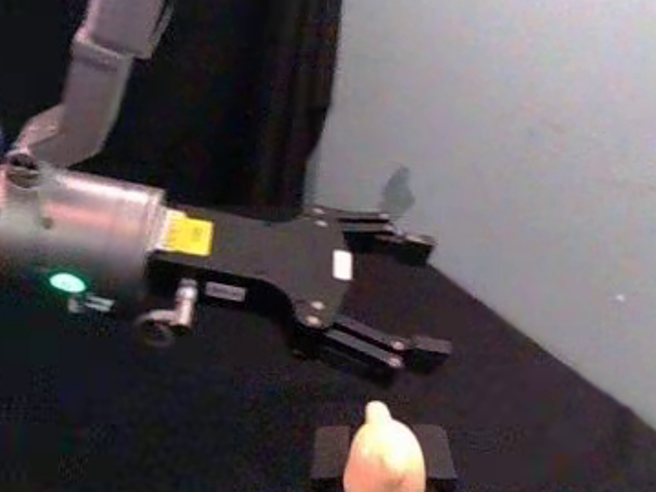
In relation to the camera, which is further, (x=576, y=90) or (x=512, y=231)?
(x=512, y=231)

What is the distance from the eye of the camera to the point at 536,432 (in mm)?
493

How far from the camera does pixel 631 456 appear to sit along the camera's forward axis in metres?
0.480

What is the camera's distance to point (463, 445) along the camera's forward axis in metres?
0.467

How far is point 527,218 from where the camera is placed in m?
0.650

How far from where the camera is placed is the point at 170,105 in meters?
0.945

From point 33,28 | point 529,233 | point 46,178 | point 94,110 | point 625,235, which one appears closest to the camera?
point 94,110

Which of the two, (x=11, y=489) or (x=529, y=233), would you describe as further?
(x=529, y=233)

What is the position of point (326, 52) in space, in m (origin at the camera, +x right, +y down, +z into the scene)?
(-0.002, -0.261, 0.960)

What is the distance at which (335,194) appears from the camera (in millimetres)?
982

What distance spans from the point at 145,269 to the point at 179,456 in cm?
13.2

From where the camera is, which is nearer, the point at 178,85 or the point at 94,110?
the point at 94,110

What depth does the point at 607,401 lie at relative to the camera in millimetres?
550

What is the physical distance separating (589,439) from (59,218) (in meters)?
0.372

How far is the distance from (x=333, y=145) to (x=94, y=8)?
733 millimetres

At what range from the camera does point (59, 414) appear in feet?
1.424

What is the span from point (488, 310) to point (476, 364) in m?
0.122

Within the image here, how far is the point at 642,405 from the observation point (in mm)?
541

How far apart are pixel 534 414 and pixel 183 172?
625mm

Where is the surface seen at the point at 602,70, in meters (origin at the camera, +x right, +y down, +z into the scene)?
(0.220, -0.141, 0.565)

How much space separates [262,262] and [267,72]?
2.152ft

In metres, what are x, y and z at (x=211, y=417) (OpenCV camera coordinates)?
(-0.072, 0.107, 0.453)

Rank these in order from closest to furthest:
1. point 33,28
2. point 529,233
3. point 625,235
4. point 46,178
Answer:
point 46,178 → point 625,235 → point 529,233 → point 33,28
